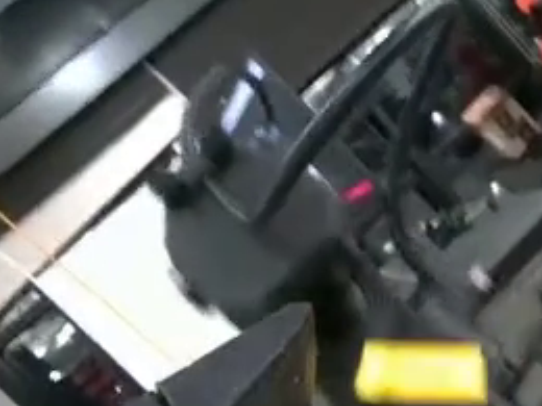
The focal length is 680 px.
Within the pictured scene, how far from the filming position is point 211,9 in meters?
3.602

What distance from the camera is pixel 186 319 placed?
347.1 centimetres

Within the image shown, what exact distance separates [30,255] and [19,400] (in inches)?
29.21

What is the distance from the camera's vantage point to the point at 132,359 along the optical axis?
347.8cm

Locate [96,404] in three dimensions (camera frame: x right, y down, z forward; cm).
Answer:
(-85.1, 102.9, 367.0)

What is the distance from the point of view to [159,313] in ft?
11.408

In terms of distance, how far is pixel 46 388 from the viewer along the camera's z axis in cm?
368.6

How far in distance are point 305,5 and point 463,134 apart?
1086 mm

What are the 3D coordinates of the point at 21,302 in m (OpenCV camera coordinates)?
(-1.217, 0.508, 3.738)

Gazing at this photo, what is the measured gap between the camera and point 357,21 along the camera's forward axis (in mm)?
3541

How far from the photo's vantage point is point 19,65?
144.24 inches

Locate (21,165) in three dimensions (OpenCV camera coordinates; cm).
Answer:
(-119.0, -18.4, 367.0)

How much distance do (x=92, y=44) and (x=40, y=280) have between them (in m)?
1.191

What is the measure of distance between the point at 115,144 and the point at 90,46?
1.653ft

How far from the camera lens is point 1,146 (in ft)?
11.994

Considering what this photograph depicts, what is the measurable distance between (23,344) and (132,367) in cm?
60.1

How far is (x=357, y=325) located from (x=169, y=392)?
0.238 m

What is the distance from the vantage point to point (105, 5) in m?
3.653
